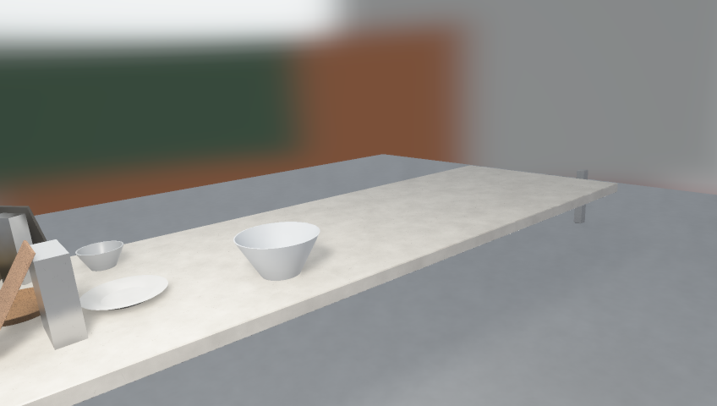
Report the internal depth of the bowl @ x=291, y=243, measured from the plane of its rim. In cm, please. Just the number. 7.5
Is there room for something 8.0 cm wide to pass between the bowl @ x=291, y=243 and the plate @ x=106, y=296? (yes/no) yes
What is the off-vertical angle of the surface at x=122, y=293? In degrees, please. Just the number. 89
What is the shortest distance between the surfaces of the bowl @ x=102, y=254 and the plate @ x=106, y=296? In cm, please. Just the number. 10.4
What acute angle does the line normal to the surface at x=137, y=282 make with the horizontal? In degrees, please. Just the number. 70
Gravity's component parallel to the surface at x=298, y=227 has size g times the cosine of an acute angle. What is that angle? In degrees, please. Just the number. 28
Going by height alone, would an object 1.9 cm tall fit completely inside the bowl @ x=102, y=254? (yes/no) yes
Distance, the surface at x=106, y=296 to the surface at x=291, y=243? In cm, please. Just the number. 36.7
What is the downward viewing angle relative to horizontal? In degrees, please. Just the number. 14
